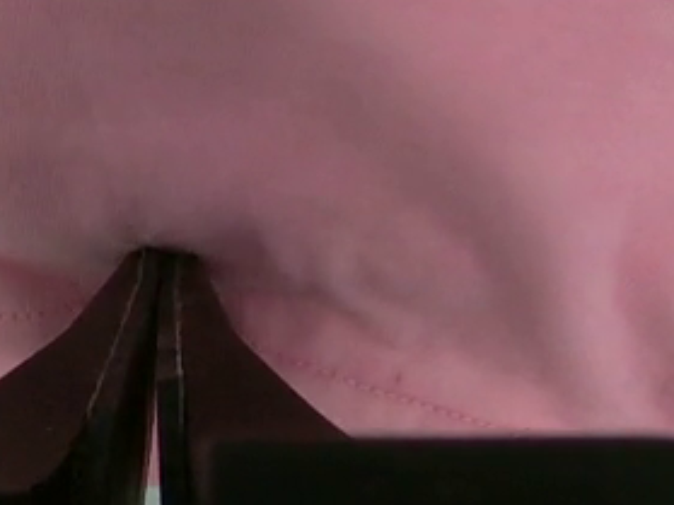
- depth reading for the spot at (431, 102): 12.1cm
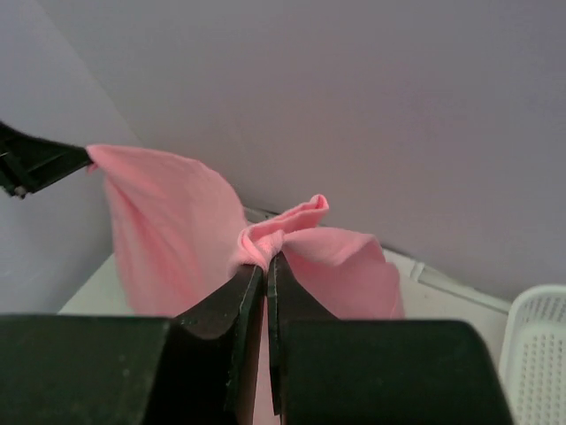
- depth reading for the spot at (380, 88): 45.1cm
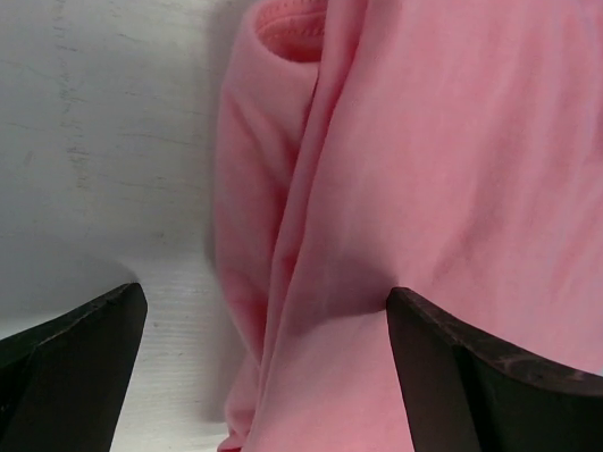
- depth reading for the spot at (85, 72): 11.0cm
